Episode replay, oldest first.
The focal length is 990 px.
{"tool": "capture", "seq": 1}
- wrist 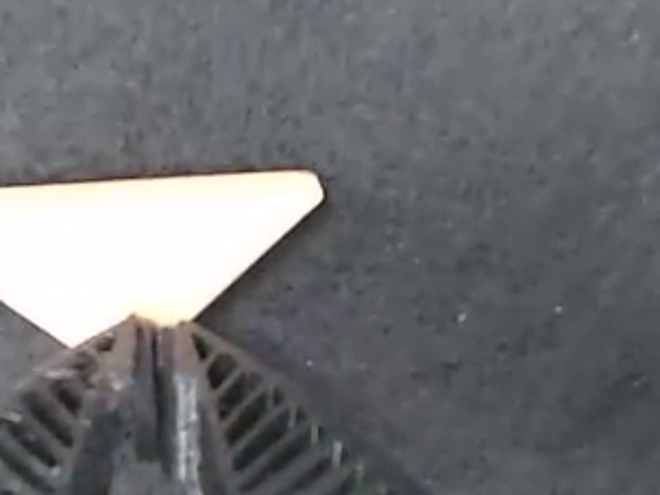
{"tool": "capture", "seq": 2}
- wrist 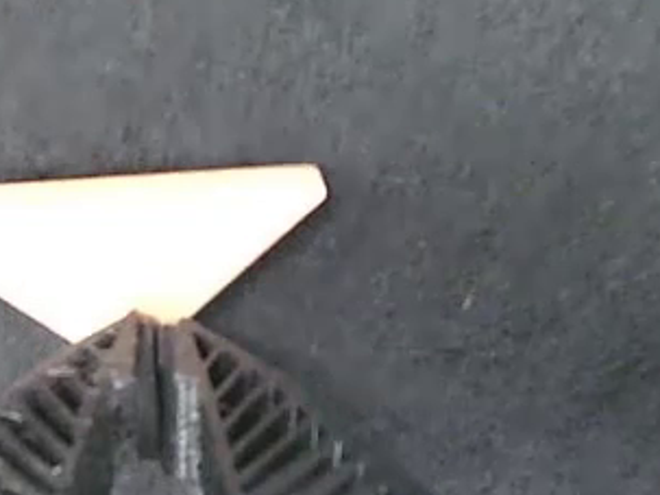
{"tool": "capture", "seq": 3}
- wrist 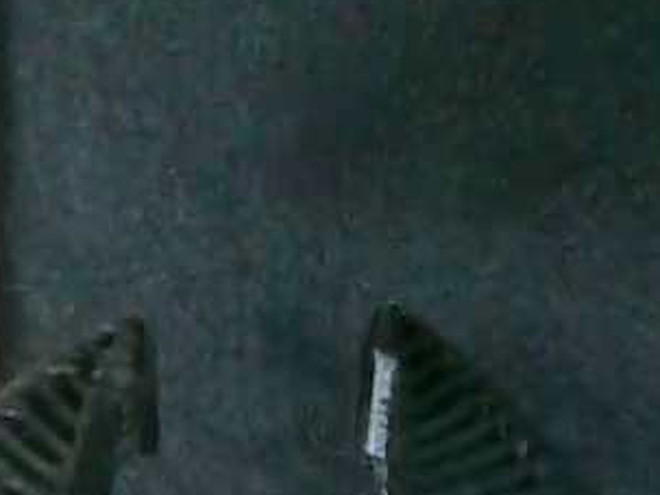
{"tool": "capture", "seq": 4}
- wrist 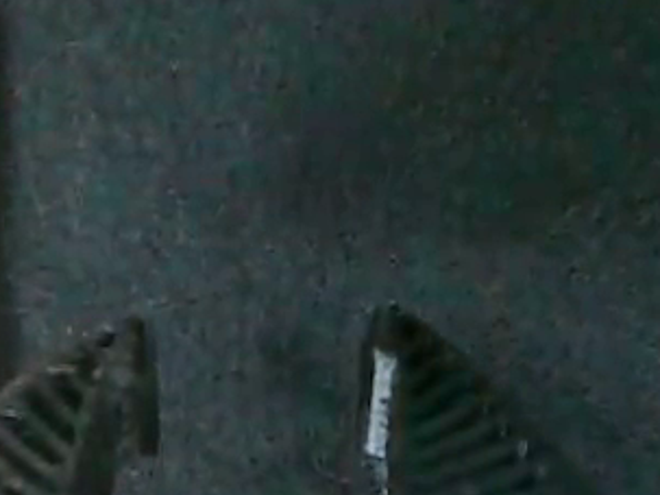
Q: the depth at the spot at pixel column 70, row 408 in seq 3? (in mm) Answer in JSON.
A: {"value_mm": 109}
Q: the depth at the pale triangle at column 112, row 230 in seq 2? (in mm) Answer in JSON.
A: {"value_mm": 111}
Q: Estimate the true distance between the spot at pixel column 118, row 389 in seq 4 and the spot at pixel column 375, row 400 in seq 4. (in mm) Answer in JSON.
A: {"value_mm": 31}
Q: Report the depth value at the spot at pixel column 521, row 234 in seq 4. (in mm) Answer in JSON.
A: {"value_mm": 147}
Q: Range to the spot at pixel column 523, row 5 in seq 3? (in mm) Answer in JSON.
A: {"value_mm": 139}
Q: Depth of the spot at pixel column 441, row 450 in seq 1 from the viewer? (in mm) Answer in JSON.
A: {"value_mm": 131}
